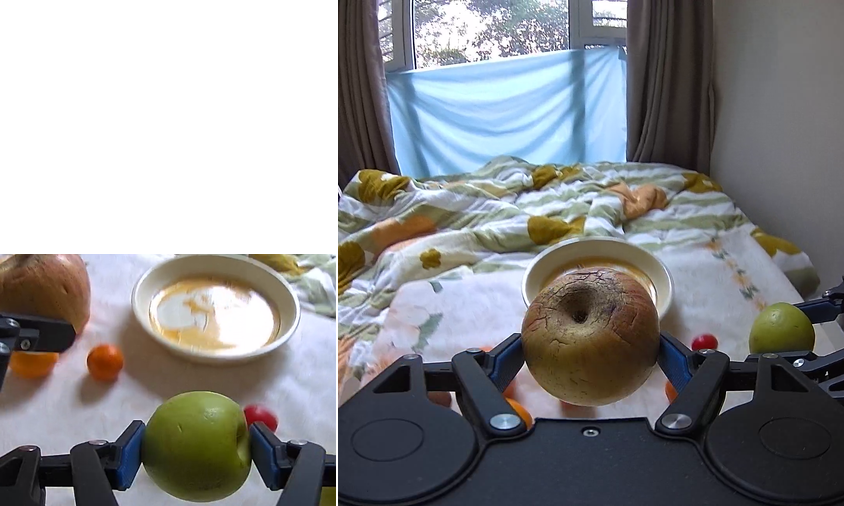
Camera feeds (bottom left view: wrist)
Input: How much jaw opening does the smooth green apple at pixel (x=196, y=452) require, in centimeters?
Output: About 4.3 cm
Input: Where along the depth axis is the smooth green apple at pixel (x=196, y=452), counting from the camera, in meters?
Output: About 0.114 m
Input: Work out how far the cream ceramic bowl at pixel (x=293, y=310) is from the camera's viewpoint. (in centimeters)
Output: About 36.2 cm
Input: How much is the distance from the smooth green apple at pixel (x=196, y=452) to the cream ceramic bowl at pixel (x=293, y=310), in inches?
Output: About 11.2 in
